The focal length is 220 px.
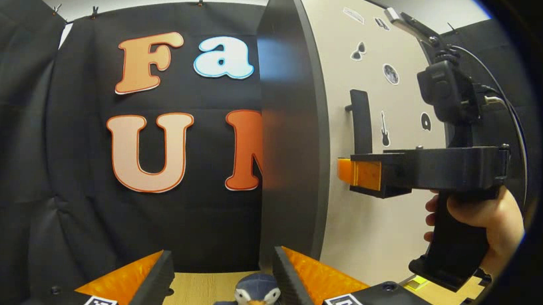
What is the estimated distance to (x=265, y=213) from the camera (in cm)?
59.8

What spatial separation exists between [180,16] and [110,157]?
0.761 m

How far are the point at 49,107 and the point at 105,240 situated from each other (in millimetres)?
700

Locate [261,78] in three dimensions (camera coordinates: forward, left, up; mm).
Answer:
(636, 23, 264)

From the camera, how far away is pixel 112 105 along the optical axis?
0.595 meters

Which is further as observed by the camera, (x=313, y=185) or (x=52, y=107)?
(x=52, y=107)

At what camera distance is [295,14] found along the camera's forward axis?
1.070ft

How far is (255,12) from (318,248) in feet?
3.435

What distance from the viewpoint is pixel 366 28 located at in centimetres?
35.5

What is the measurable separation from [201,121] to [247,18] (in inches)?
23.98

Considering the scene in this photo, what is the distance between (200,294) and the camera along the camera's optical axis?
524 mm

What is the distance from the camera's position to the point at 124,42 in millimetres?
611

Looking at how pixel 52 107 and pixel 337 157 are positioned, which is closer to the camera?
pixel 337 157

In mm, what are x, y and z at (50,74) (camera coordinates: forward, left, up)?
(483, 929, 417)

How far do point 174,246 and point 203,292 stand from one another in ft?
0.735

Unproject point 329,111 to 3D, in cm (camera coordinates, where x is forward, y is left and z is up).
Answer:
(31.1, -9.1, 6.8)

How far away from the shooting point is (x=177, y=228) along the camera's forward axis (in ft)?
2.129

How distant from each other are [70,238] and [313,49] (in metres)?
1.078

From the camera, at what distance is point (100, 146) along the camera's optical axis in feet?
1.920

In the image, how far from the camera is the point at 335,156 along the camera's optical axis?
1.018 ft

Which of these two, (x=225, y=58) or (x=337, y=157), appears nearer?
(x=337, y=157)
